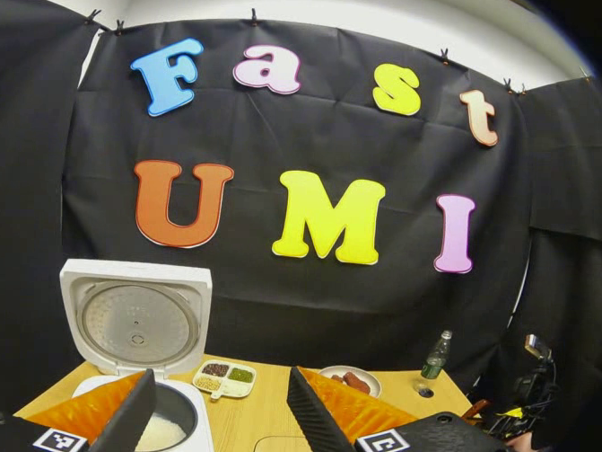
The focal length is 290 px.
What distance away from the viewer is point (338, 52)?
84.3cm

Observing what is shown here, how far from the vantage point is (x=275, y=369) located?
0.736m

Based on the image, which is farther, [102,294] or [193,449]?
[102,294]

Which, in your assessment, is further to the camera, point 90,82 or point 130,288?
point 90,82

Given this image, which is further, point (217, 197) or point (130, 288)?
point (217, 197)

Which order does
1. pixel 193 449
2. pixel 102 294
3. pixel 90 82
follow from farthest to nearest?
pixel 90 82, pixel 102 294, pixel 193 449

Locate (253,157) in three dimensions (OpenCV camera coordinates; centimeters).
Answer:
(-13.8, -24.0, 85.3)

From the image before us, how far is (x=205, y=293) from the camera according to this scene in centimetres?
38.7

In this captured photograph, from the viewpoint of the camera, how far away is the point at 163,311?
0.379 metres

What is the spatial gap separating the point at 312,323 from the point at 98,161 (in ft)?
3.047

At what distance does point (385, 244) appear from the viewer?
90.7cm

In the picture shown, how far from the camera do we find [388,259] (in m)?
0.905

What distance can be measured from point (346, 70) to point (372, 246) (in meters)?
0.677

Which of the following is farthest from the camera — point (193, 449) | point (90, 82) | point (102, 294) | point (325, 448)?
point (90, 82)

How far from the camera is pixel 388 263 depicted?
2.966ft

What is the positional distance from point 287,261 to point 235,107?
0.582 m

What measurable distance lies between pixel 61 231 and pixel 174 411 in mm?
757

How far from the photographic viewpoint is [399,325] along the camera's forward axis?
0.903 metres

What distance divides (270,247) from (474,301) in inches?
29.99

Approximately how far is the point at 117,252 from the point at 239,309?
0.448 m

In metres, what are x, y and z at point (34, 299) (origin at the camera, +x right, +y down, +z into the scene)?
(-0.815, 0.251, 0.574)

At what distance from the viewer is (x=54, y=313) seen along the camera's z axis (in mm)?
645

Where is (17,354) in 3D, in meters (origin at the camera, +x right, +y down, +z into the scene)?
(-0.860, 0.453, 0.468)
